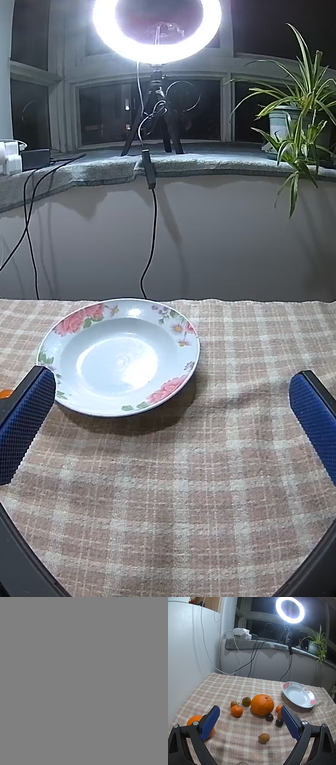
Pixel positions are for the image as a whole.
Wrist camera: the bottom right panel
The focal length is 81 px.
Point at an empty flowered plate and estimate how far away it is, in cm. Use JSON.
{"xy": [311, 701], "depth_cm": 28.1}
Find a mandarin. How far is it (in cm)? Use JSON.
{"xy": [236, 711], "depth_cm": 22.6}
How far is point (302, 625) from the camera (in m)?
0.824
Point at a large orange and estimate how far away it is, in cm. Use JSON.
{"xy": [262, 706], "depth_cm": 22.2}
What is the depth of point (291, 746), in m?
0.153
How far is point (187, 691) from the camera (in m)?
0.263
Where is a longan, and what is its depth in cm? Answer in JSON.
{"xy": [264, 738], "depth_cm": 16.0}
